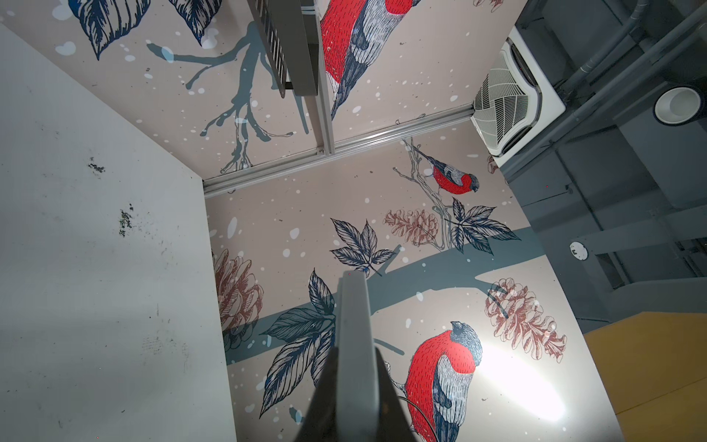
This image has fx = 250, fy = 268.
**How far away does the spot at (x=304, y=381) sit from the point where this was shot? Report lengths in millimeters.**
673 millimeters

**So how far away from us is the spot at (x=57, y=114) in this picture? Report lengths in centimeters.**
37.3 centimeters

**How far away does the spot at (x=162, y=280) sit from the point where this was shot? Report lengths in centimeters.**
49.1 centimeters

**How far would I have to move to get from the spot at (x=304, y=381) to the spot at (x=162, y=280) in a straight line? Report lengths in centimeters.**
42.9 centimeters

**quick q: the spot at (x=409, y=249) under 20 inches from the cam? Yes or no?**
no

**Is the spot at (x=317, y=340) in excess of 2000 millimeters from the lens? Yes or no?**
no

